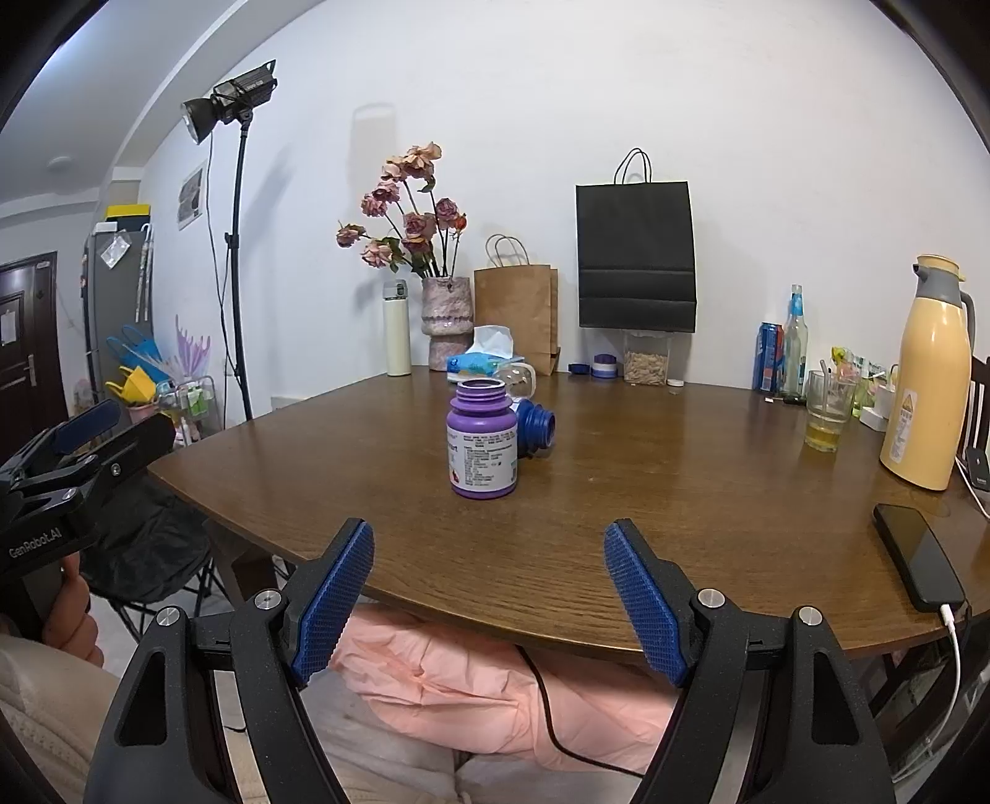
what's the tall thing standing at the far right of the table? It's a yellow thermos jug with a grey top and handle.
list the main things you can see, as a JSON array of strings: ["purple bottle", "blue bottle", "flower vase", "brown paper bag", "black paper bag", "tissue pack", "drinking glass", "yellow thermos jug", "phone", "studio light", "table"]
How far does the camera sit from the blue bottle near (534,428)? 40.0 cm
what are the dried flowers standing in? a stone-look vase
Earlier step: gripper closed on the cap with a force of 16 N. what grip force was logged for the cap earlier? The logged grip force was 16 N.
